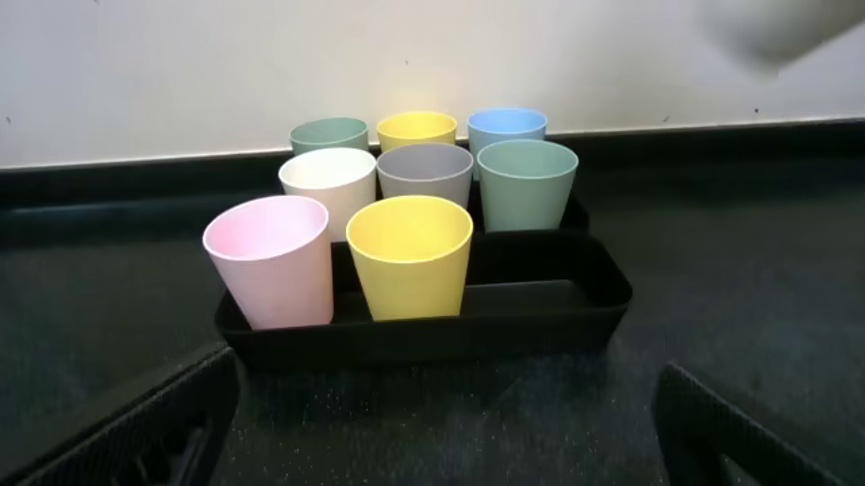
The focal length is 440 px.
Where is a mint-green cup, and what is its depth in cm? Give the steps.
Location: (521, 180)
Edge pixels: (481, 186), (572, 182)
Size in pixels = √((572 - 481)² + (186 - 182)²) = 91 px
Physical size ≈ 6.6 cm
Depth = focal length × physical size / size in pixels = 440 × 6.6 / 91 = 31.9 cm
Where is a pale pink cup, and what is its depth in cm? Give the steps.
Location: (265, 236)
Edge pixels: (263, 198), (272, 327)
Size in pixels = √((272 - 263)² + (327 - 198)²) = 129 px
Physical size ≈ 8.7 cm
Depth = focal length × physical size / size in pixels = 440 × 8.7 / 129 = 29.7 cm
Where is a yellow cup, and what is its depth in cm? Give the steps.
Location: (410, 230)
Edge pixels: (407, 196), (415, 317)
Size in pixels = √((415 - 407)² + (317 - 196)²) = 121 px
Physical size ≈ 8.0 cm
Depth = focal length × physical size / size in pixels = 440 × 8.0 / 121 = 29.1 cm
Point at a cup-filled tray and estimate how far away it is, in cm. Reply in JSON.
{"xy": [548, 288], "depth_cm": 34.4}
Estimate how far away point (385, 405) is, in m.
0.263
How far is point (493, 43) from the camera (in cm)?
43.6
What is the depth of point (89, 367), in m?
0.302
